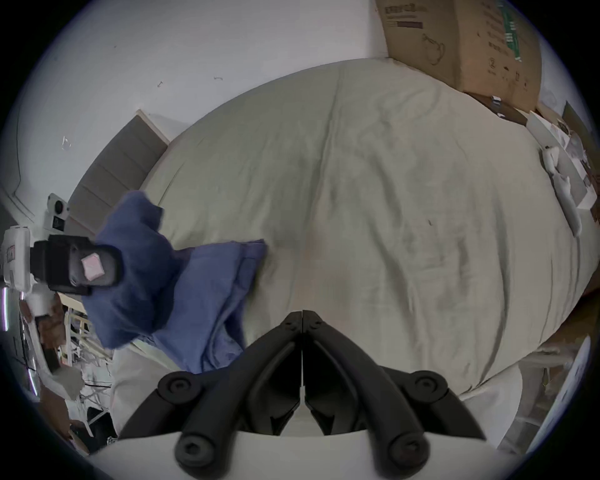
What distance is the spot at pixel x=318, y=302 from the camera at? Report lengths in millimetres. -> It's roughly 160 millimetres from the lens.
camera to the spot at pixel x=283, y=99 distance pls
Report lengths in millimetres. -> Roughly 433 millimetres.
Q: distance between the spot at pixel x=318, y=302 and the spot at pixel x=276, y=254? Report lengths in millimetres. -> It's about 72 millimetres.
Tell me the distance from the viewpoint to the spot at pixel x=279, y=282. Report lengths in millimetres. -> It's roughly 181 millimetres from the lens.
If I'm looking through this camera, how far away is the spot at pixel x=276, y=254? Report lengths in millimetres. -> Maybe 197 millimetres.
